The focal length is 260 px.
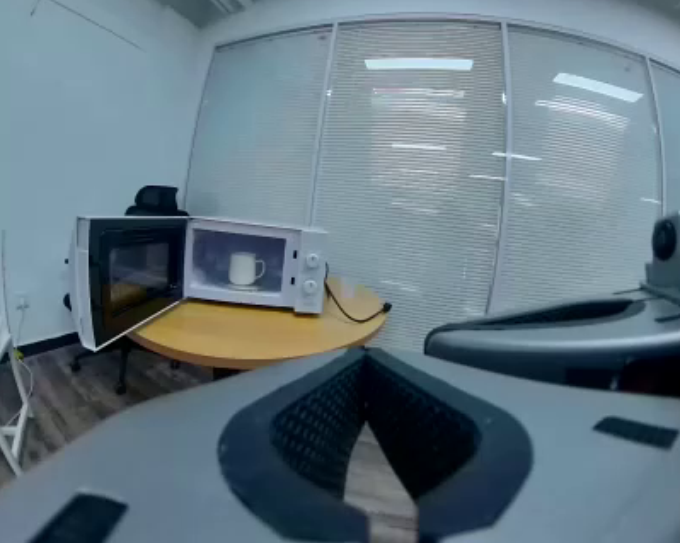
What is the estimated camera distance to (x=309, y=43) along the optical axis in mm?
1397

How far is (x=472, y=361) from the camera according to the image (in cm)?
9.5

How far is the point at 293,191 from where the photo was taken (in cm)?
160.7

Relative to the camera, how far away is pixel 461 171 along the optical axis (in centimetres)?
125.4

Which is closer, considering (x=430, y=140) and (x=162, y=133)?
(x=430, y=140)

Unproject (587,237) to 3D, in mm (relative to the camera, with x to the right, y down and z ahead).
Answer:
(1385, -125, 1076)

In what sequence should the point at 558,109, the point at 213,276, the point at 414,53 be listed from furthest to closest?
1. the point at 414,53
2. the point at 558,109
3. the point at 213,276

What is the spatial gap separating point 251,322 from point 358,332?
0.30 meters

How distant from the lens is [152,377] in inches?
61.22

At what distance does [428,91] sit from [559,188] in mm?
963

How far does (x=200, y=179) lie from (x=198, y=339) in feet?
5.77

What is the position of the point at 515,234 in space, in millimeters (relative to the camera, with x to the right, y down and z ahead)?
(955, -173, 1210)

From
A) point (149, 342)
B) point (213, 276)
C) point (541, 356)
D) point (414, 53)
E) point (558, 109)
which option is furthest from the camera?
point (414, 53)

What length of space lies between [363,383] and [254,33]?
8.145 feet

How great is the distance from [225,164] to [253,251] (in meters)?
1.29

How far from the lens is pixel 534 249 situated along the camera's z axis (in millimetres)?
1190

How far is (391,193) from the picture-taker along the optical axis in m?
1.41

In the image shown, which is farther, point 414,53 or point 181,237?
point 414,53

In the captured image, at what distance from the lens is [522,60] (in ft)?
3.23

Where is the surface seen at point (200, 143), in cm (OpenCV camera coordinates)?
(-117.9, -99.9, 182.2)

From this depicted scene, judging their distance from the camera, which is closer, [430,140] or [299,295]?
[299,295]

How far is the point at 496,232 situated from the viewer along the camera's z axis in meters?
1.24

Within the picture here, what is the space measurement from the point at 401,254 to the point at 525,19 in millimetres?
1776
